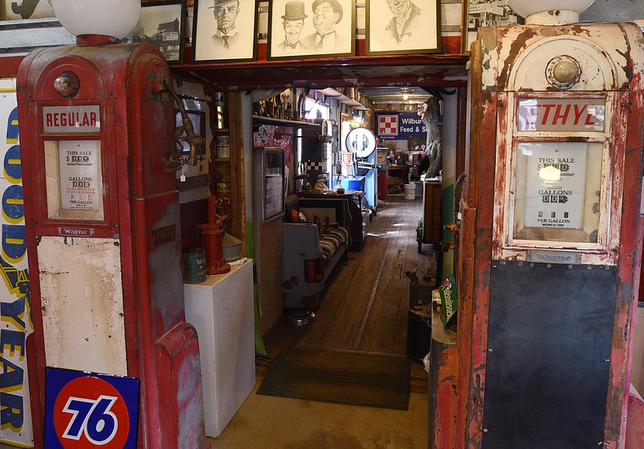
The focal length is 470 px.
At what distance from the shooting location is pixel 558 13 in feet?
6.00

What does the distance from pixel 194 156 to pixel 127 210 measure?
0.46 meters

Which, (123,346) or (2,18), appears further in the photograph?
(2,18)

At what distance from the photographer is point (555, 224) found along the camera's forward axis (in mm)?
1805

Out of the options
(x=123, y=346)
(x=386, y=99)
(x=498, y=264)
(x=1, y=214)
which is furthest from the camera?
(x=386, y=99)

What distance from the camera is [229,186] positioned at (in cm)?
387

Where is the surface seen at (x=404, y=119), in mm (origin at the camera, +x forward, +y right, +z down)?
(16142, 2783, -3596)

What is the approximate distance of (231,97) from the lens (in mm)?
3761

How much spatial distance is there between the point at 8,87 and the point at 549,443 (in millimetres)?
3430

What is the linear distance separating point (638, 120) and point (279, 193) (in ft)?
11.9

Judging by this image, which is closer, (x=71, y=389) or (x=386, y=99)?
(x=71, y=389)

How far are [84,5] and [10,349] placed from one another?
6.81ft

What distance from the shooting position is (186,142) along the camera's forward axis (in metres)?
2.56

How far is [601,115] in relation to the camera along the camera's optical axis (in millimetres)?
1722

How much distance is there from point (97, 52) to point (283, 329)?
3.31 meters

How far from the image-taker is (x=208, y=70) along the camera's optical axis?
2.88 metres

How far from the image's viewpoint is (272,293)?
4.84 metres

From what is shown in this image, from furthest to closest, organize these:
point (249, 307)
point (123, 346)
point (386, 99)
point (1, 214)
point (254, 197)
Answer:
point (386, 99), point (254, 197), point (249, 307), point (1, 214), point (123, 346)

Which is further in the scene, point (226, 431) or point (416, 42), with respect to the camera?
point (226, 431)

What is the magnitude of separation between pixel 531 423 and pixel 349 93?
935cm

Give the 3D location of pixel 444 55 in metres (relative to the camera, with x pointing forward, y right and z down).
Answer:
(2.48, 0.64, -0.90)

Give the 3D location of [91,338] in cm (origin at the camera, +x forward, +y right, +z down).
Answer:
(232, -114, 56)

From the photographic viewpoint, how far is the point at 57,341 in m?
2.36
